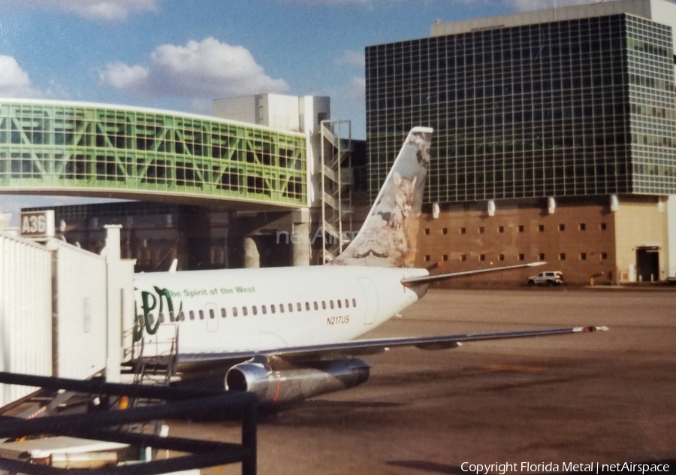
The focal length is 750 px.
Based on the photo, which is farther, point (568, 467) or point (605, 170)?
point (605, 170)

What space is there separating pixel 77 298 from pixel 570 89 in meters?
70.0

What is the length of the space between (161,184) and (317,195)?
68.9 feet

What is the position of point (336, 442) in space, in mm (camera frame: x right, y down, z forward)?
(-40, 4329, 15844)

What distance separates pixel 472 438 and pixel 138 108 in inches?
1608

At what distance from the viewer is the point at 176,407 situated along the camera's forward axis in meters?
4.26

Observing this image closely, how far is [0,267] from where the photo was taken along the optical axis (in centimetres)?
859

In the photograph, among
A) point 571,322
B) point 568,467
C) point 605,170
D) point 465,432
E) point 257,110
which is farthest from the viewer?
point 605,170

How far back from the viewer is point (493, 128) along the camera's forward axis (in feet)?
245

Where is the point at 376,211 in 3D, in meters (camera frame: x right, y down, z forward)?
(1.56, -1.04, 30.19)

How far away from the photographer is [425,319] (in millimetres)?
46156

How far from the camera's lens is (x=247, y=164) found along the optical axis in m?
57.6

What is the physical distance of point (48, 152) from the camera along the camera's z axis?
4312 cm

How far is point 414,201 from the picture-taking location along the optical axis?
31.0 m

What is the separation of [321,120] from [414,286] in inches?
1512

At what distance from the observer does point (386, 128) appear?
75188mm

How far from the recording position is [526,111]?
73562 millimetres

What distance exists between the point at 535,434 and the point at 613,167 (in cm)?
6841

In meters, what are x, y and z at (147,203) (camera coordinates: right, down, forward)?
(-12.40, -2.23, 48.78)

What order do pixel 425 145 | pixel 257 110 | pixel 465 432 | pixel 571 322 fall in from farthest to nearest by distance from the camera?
1. pixel 257 110
2. pixel 571 322
3. pixel 425 145
4. pixel 465 432

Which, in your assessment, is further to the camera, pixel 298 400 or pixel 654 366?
pixel 654 366

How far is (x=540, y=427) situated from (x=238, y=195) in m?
37.5

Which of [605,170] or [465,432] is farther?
[605,170]
